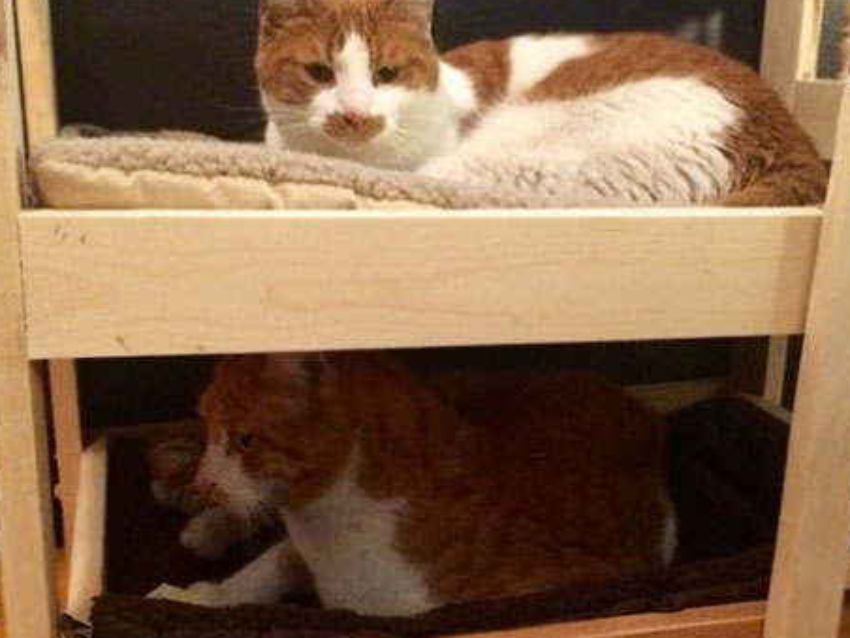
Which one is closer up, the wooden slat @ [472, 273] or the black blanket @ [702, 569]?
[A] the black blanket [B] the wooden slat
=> [B] the wooden slat
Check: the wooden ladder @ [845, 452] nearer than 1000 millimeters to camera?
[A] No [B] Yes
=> [B] Yes
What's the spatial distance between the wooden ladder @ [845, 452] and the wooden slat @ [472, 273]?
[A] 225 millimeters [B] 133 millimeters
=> [A] 225 millimeters
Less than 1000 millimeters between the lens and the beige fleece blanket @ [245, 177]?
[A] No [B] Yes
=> [B] Yes
